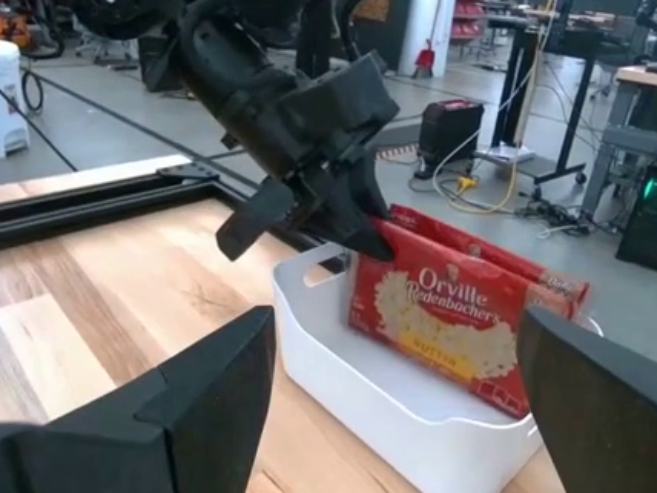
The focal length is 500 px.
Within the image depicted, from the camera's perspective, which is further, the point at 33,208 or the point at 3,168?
the point at 3,168

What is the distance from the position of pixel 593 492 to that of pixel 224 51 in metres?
0.32

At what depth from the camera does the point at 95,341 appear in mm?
392

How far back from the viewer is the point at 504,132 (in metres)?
3.27

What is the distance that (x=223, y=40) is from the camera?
330 mm

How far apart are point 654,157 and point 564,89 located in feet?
4.30

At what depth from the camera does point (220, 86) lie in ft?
1.08

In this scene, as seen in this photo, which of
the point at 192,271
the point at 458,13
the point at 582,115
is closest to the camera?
the point at 192,271

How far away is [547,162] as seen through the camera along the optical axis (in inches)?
126.98

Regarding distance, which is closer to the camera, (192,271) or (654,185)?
(192,271)

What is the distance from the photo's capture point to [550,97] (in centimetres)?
344.9

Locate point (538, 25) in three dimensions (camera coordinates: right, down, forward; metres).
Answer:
(1.185, -1.249, 2.731)

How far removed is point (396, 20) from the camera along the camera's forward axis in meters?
5.52

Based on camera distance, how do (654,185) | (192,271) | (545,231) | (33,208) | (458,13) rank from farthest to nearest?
(458,13) > (545,231) > (654,185) > (33,208) > (192,271)

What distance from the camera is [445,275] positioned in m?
0.35

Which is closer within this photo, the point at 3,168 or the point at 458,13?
the point at 3,168

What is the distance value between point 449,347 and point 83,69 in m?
5.52

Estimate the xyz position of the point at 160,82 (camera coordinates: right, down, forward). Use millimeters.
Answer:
(-116, -114, 348)

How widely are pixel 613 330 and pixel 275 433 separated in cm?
179.9

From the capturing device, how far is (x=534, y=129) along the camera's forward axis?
3.46 meters

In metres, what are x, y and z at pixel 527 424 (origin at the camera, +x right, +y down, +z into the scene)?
(0.102, 0.092, 0.251)

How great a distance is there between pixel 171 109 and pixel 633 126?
127.66 inches

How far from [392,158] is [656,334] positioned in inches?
82.36
